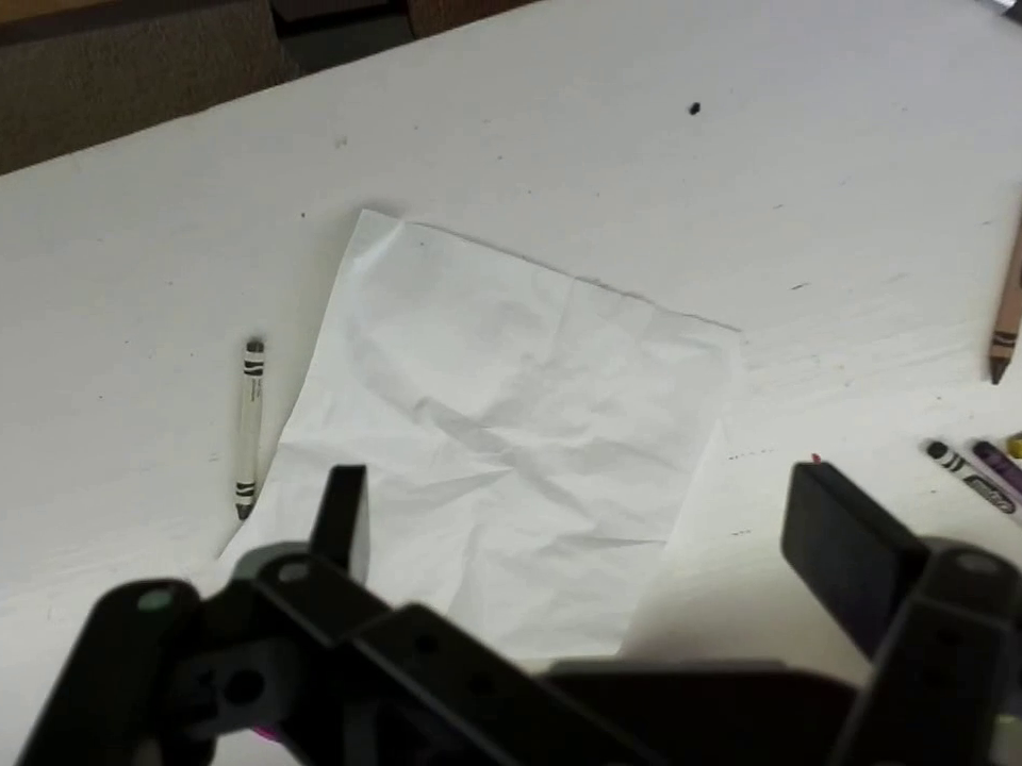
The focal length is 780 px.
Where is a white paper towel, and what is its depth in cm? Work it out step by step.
Pixel: (516, 389)
Edges: (303, 388), (676, 514)
Size in the image = sqrt((676 - 303)^2 + (514 - 388)^2) = 394 px
True size ≈ 19.1 cm
Depth = focal length * true size / size in the image = 780 * 19.1 / 394 = 37.8 cm
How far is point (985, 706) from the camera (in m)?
0.081
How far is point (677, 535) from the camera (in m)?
0.386
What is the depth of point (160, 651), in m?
0.097
